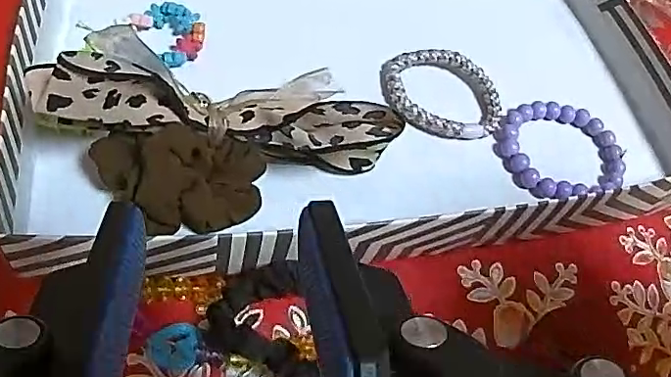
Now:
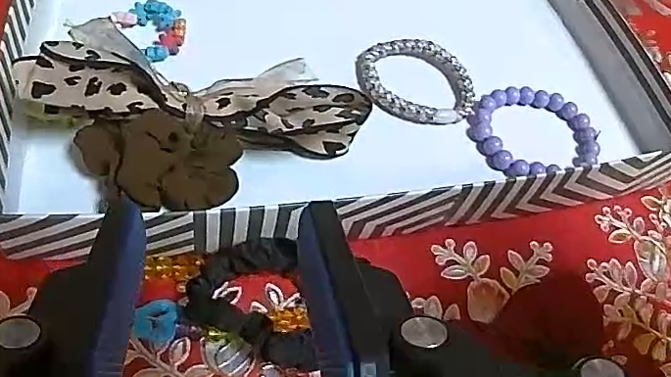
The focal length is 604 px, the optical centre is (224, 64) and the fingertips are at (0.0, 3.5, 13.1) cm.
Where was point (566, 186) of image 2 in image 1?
[594, 208]
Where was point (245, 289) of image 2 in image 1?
[267, 313]
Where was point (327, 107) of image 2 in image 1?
[357, 123]
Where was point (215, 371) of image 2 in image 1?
out of view
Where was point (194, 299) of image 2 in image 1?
[216, 324]
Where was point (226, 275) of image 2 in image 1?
[249, 300]
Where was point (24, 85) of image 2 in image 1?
[39, 97]
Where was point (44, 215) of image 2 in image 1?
[59, 236]
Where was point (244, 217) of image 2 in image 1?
[271, 241]
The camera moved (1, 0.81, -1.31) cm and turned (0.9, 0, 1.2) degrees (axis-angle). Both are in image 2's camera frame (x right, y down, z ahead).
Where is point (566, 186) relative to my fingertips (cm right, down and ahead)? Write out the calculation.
Same point in image 1: (594, 208)
Lens distortion: too large to triangulate
Depth by eye ≈ 22.7 cm
Right of the camera ≈ 14.8 cm
Down from the camera ≈ 5.3 cm
Offset = (right, down, depth) − fingertips = (14.8, 5.3, 22.7) − (0.0, 3.5, 13.1) = (14.8, 1.8, 9.6) cm
Between the fingers? no
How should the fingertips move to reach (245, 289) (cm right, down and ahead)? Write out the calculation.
Same point in image 1: (267, 313)
Lens distortion: too large to triangulate
Depth by eye ≈ 22.5 cm
Right of the camera ≈ 0.8 cm
Down from the camera ≈ 8.8 cm
Offset = (right, down, depth) − fingertips = (0.8, 8.8, 22.5) − (0.0, 3.5, 13.1) = (0.8, 5.3, 9.4) cm
Between the fingers? no
